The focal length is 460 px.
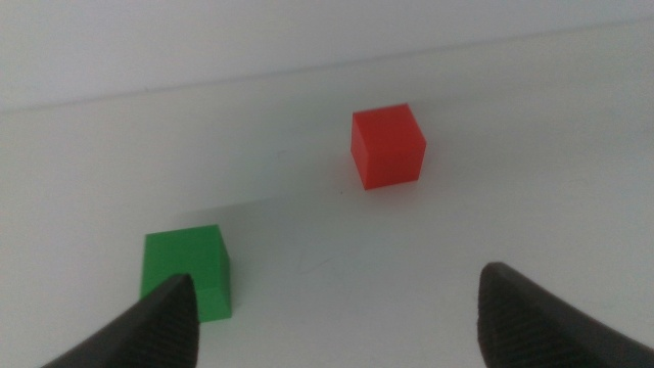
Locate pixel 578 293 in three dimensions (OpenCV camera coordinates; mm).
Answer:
(188, 82, 355)

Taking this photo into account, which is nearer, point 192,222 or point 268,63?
point 192,222

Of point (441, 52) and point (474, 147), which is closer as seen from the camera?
point (474, 147)

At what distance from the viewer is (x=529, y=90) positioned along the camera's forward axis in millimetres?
502

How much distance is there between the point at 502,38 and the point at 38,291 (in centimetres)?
53.6

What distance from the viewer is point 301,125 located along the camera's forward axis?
0.482m

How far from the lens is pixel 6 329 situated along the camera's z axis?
1.137 feet

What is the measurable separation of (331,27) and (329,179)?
0.564ft

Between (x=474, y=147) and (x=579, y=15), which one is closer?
(x=474, y=147)

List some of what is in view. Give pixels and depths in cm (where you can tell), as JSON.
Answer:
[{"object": "green cube", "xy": [186, 268]}, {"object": "red cube", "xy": [388, 146], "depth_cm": 38.9}]

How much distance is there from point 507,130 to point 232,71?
11.68 inches

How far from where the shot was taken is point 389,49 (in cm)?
52.9

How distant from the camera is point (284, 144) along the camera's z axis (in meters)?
0.465

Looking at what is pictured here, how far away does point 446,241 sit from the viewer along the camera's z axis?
38.9 cm

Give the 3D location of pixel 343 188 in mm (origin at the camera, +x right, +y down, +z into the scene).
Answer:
(11, 2, 429)

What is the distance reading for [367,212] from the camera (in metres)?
0.412

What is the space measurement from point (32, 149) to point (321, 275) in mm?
325

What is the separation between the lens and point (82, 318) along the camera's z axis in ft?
1.153
